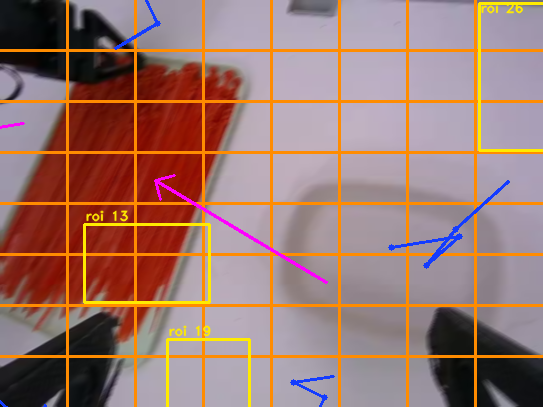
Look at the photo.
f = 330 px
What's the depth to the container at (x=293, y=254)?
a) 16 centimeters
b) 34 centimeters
b)
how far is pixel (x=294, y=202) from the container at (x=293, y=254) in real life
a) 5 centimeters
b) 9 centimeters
a)
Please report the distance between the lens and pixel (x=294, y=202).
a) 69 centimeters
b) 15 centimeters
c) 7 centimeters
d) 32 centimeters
d)
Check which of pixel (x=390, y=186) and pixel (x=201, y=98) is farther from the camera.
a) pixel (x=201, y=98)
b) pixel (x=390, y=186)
a)
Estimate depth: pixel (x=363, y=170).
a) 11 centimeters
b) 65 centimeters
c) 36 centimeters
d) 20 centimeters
c)
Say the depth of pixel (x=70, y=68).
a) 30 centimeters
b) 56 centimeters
a)
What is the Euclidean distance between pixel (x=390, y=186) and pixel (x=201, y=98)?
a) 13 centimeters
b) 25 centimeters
b)
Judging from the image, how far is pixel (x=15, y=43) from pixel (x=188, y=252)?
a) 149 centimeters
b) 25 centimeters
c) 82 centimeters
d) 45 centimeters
b)
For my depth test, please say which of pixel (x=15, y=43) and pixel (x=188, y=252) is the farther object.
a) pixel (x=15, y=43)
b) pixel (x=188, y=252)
b)
